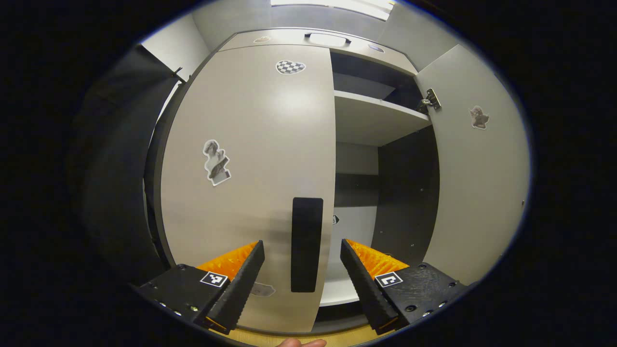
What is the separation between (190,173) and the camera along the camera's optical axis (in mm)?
159

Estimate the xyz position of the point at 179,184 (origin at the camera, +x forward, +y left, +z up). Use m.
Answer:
(0.155, 0.173, -0.014)

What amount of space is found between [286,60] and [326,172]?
224 mm

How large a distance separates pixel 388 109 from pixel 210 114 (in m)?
0.293

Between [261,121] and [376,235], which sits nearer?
[261,121]

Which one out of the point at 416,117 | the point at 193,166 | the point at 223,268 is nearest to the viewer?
the point at 223,268

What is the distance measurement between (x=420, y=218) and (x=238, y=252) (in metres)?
0.365

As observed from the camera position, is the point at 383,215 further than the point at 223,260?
Yes

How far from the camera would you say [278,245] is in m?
0.170

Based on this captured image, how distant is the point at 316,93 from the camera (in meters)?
0.188

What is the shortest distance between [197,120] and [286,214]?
0.622ft

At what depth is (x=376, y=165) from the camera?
49.5 centimetres

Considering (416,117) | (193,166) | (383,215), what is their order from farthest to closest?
(383,215)
(416,117)
(193,166)

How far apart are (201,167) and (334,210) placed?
42.2 cm

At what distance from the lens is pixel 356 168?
0.494 meters

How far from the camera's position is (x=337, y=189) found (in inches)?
19.35

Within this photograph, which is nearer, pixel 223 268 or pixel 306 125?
pixel 223 268

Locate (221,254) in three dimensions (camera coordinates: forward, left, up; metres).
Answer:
(0.158, 0.115, -0.119)

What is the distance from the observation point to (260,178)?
0.173 m

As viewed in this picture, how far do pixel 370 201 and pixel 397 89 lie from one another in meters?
0.419

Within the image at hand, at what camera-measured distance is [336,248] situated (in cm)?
48.7

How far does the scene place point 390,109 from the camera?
0.758 ft

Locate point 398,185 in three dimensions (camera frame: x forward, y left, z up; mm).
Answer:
(375, -254, -31)
